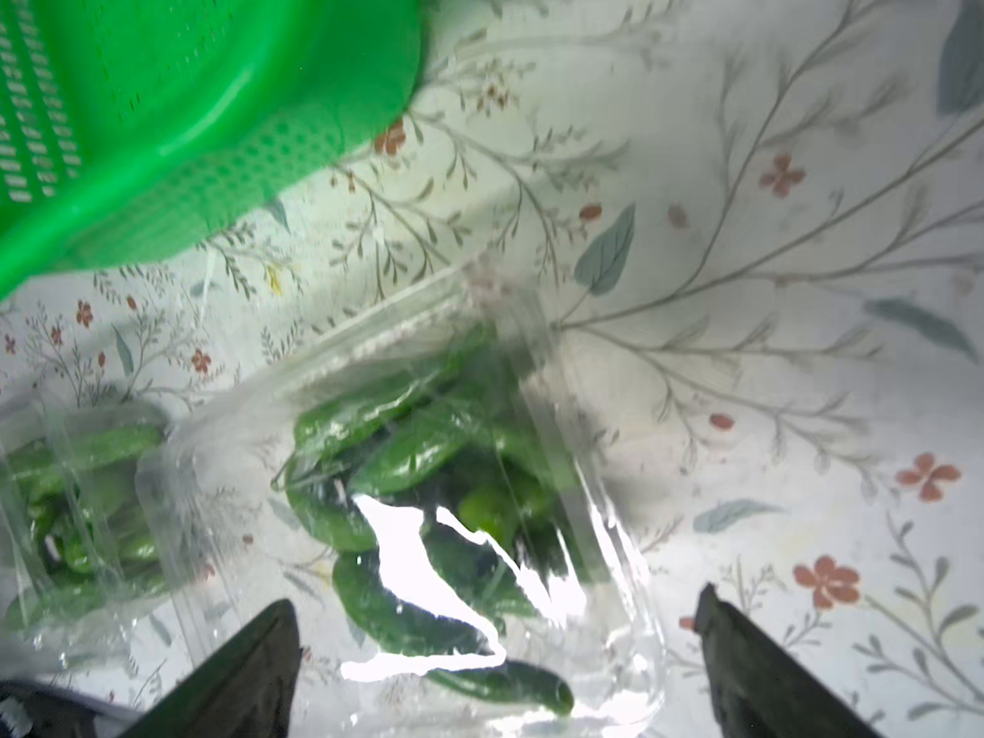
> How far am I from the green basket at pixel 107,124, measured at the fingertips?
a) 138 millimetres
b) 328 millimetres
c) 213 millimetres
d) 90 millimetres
b
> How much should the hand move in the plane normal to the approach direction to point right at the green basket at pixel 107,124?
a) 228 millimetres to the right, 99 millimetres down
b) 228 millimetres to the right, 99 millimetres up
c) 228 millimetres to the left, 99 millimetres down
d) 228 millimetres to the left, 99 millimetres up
d
